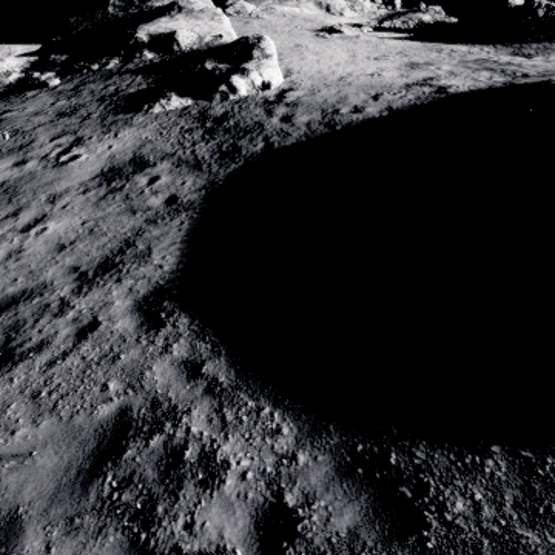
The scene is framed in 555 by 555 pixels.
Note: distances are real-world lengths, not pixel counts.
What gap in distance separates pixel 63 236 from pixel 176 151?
6.55 m

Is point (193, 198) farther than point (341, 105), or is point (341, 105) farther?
point (341, 105)

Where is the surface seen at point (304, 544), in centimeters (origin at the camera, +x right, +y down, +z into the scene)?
(16, 214, 450)

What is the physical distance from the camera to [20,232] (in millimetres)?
10876

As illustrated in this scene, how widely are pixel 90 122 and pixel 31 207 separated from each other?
9504mm

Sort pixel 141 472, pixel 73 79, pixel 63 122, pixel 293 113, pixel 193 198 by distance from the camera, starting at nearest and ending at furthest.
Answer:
pixel 141 472, pixel 193 198, pixel 293 113, pixel 63 122, pixel 73 79

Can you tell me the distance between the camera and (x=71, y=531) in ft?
14.8

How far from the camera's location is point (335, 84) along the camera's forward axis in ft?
74.6

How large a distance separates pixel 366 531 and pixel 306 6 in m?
57.6

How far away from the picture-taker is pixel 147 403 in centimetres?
591

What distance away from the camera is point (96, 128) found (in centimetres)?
1919

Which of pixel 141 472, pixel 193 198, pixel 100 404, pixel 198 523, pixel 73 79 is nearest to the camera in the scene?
pixel 198 523

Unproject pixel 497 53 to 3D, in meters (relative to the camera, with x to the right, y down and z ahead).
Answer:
(14.72, -15.53, 34.83)

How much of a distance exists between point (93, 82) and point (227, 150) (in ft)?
56.1

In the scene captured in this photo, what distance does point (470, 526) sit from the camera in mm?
4542

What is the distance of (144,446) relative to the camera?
5.36 metres

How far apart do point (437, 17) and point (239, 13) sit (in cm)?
2057

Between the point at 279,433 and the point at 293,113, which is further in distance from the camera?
the point at 293,113

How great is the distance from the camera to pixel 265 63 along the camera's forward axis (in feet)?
78.5

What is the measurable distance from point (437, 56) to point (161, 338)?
32368 millimetres

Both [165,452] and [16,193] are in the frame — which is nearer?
[165,452]

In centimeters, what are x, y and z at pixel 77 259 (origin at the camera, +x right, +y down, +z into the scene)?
(-406, -37, 951)

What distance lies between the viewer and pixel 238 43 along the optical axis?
27631 millimetres
